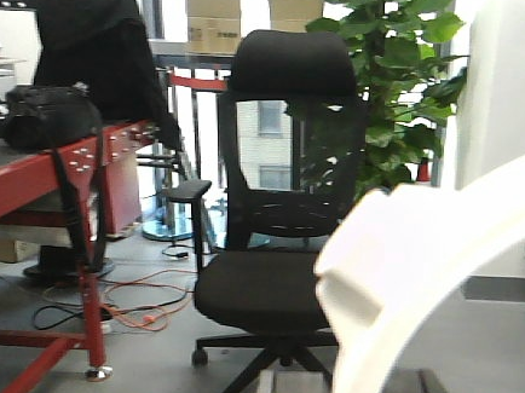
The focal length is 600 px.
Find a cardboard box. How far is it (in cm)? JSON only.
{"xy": [293, 9], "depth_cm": 266.2}
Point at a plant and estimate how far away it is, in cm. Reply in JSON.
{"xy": [392, 27], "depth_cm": 259.2}
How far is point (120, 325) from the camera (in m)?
2.272
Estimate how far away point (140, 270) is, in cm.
272.7
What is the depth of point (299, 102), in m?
1.916
